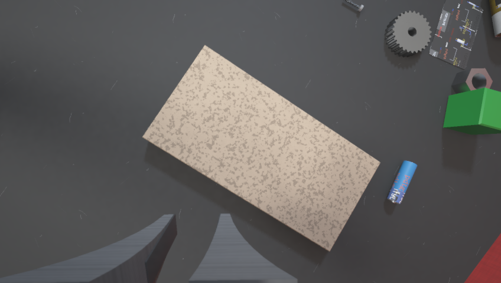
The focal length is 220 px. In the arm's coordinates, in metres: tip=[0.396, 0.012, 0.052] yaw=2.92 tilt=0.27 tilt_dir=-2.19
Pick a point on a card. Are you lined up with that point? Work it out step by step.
Card: pixel (456, 32)
Where the gripper would land: (213, 180)
Error right in the image ≈ 0.305 m
Error up in the image ≈ 0.180 m
Image right, in the arm's axes = (cos(yaw), sin(yaw)) = (cos(2.92), sin(2.92)) = (-0.976, 0.220)
Image up, in the arm's axes = (-sin(yaw), cos(yaw)) = (-0.220, -0.976)
Move = error right · image right + error up · image up = 0.305 · (-0.976, 0.220) + 0.180 · (-0.220, -0.976) = (-0.337, -0.109) m
Target = tip + move = (0.396, 0.012) + (-0.337, -0.109) = (0.059, -0.097) m
Length of the move = √((-0.337)² + (-0.109)²) = 0.354 m
Lined up (within 0.02 m)? 0.354 ≥ 0.02, so no
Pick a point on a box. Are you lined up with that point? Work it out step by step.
Box: pixel (263, 148)
Where the gripper would land: (213, 180)
Error right in the image ≈ 0.052 m
Error up in the image ≈ 0.034 m
Image right, in the arm's axes = (cos(yaw), sin(yaw)) = (cos(2.92), sin(2.92)) = (-0.976, 0.220)
Image up, in the arm's axes = (-sin(yaw), cos(yaw)) = (-0.220, -0.976)
Move = error right · image right + error up · image up = 0.052 · (-0.976, 0.220) + 0.034 · (-0.220, -0.976) = (-0.058, -0.022) m
Target = tip + move = (0.396, 0.012) + (-0.058, -0.022) = (0.338, -0.010) m
Length of the move = √((-0.058)² + (-0.022)²) = 0.062 m
Lined up (within 0.02 m)? 0.062 ≥ 0.02, so no
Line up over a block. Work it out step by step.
Block: pixel (474, 112)
Where the gripper would land: (213, 180)
Error right in the image ≈ 0.285 m
Error up in the image ≈ 0.072 m
Image right, in the arm's axes = (cos(yaw), sin(yaw)) = (cos(2.92), sin(2.92)) = (-0.976, 0.220)
Image up, in the arm's axes = (-sin(yaw), cos(yaw)) = (-0.220, -0.976)
Move = error right · image right + error up · image up = 0.285 · (-0.976, 0.220) + 0.072 · (-0.220, -0.976) = (-0.294, -0.008) m
Target = tip + move = (0.396, 0.012) + (-0.294, -0.008) = (0.102, 0.004) m
Length of the move = √((-0.294)² + (-0.008)²) = 0.294 m
Lined up to begin with (within 0.02 m)? 0.294 ≥ 0.02, so no
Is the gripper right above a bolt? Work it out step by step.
Bolt: pixel (355, 5)
Where the gripper would land: (213, 180)
Error right in the image ≈ 0.167 m
Error up in the image ≈ 0.203 m
Image right, in the arm's axes = (cos(yaw), sin(yaw)) = (cos(2.92), sin(2.92)) = (-0.976, 0.220)
Image up, in the arm's axes = (-sin(yaw), cos(yaw)) = (-0.220, -0.976)
Move = error right · image right + error up · image up = 0.167 · (-0.976, 0.220) + 0.203 · (-0.220, -0.976) = (-0.208, -0.161) m
Target = tip + move = (0.396, 0.012) + (-0.208, -0.161) = (0.188, -0.149) m
Length of the move = √((-0.208)² + (-0.161)²) = 0.263 m
Lined up (within 0.02 m)? 0.263 ≥ 0.02, so no
